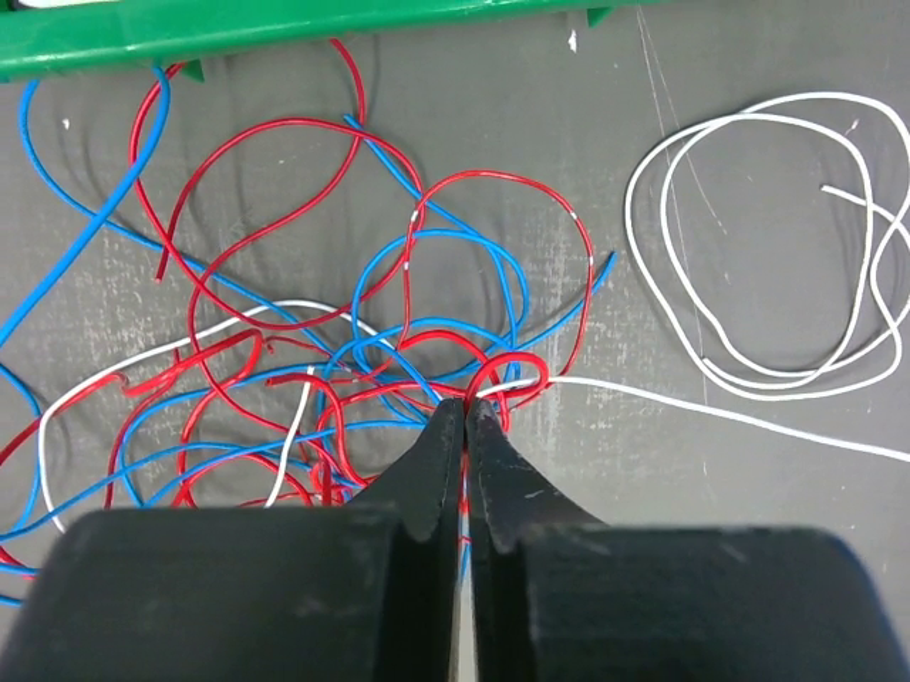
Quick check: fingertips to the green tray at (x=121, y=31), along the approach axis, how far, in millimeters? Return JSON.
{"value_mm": 46}
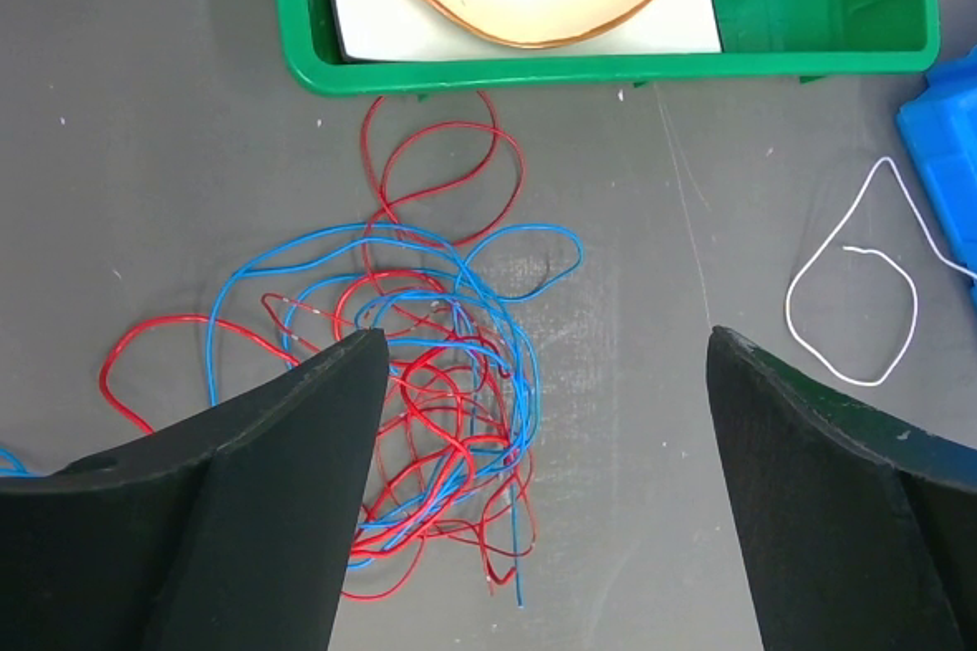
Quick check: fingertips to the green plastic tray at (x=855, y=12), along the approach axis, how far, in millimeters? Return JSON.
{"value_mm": 317}
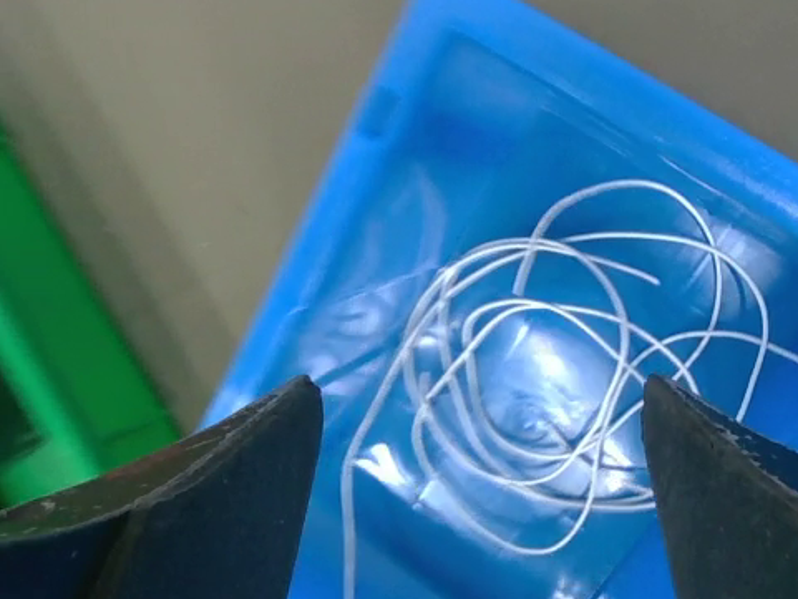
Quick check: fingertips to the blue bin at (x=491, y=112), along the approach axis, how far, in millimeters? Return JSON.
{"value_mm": 90}
